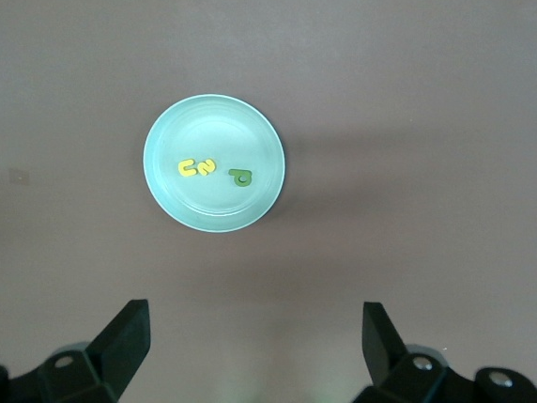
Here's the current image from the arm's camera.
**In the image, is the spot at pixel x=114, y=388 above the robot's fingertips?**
no

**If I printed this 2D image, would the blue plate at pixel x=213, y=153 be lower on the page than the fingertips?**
no

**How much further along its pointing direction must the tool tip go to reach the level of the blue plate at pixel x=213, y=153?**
0.373 meters

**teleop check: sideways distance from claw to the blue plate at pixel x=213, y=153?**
0.088 meters left

